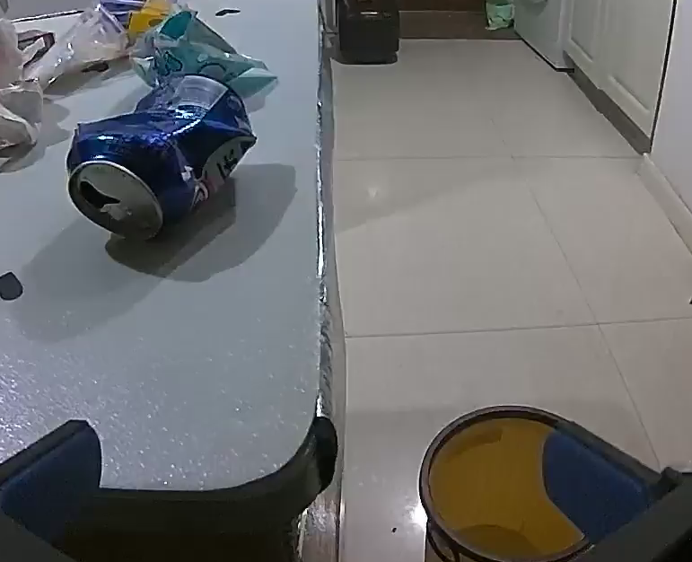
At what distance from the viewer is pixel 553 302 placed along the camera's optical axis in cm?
146.6

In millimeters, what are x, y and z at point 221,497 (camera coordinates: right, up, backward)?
(-41, -73, -213)

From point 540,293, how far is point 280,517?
135.0 cm

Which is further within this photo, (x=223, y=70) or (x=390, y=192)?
(x=390, y=192)

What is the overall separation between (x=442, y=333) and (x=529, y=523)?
51.8 centimetres

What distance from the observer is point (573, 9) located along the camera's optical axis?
2372 millimetres

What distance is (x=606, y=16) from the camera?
209.2 centimetres

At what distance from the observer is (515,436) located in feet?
2.936

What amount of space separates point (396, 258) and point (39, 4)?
1.009 m

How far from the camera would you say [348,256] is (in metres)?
1.614

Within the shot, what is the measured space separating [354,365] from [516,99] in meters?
1.525

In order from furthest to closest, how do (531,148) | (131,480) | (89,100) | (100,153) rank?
(531,148) → (89,100) → (100,153) → (131,480)

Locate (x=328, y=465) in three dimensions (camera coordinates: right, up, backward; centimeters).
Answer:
(-0.6, -7.0, -24.6)

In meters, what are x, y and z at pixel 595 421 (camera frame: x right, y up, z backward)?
(0.471, -0.265, -1.182)

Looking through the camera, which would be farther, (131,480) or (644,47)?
(644,47)

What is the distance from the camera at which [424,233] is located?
66.41 inches

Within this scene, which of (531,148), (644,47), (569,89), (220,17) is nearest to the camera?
(220,17)

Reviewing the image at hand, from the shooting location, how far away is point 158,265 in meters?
0.314

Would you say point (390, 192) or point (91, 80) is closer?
point (91, 80)

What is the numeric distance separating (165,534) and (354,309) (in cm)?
124.3

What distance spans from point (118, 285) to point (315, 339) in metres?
0.102

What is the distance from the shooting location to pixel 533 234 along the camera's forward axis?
1.686 meters

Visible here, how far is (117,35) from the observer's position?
0.560 metres
